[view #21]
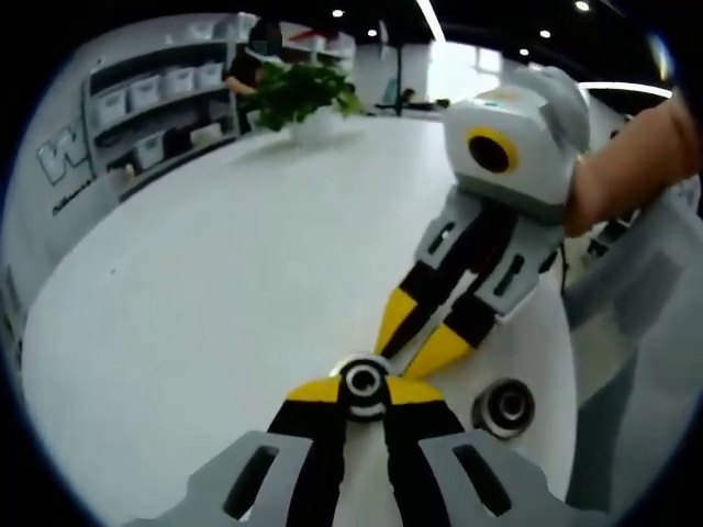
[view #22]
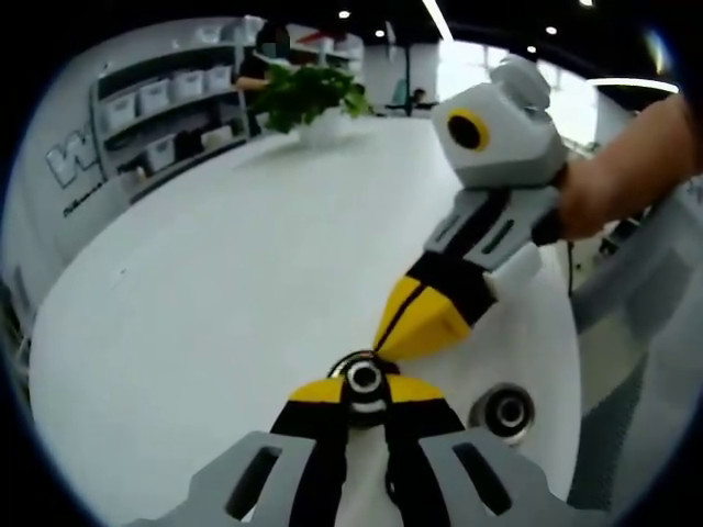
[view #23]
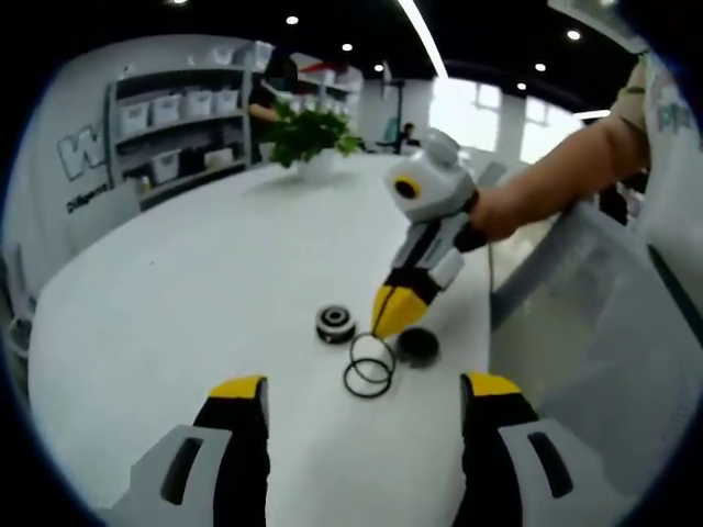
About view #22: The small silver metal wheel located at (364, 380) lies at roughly 12.2 cm from the camera.
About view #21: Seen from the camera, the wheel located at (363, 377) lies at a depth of 12.6 cm.
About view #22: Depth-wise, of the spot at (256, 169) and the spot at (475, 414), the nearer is the spot at (475, 414).
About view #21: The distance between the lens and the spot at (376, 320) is 17.6 cm.
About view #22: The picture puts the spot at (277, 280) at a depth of 21.3 cm.
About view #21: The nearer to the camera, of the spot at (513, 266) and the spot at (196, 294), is the spot at (513, 266).
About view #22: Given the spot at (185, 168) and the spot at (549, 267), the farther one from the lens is the spot at (185, 168).
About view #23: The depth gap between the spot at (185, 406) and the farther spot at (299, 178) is 71.8 cm.
